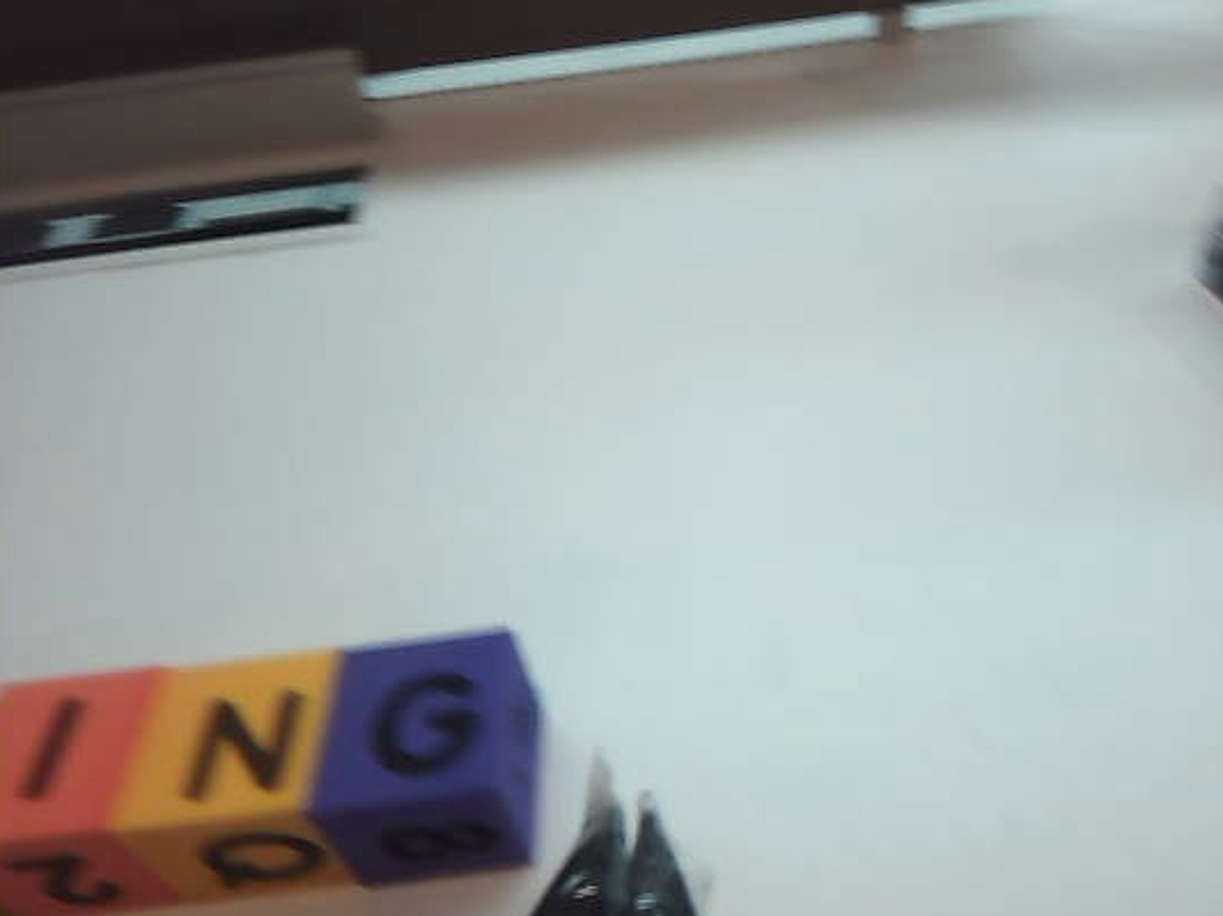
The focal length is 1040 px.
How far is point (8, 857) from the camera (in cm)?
27.9
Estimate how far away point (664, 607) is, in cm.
36.8
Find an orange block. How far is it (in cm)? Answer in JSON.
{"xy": [60, 738], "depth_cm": 29.2}
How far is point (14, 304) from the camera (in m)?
0.536
